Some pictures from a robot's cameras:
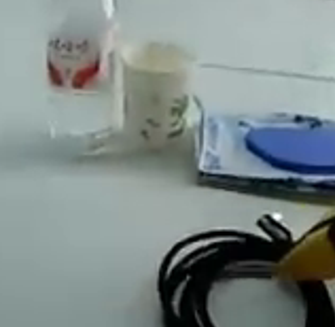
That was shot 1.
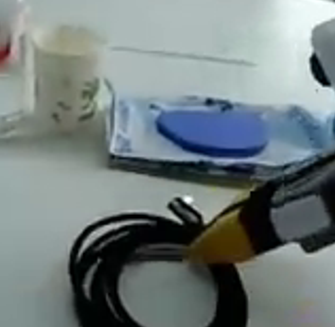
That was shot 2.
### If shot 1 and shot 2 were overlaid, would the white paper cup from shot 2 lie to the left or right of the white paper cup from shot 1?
left

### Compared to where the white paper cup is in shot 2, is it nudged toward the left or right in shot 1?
right

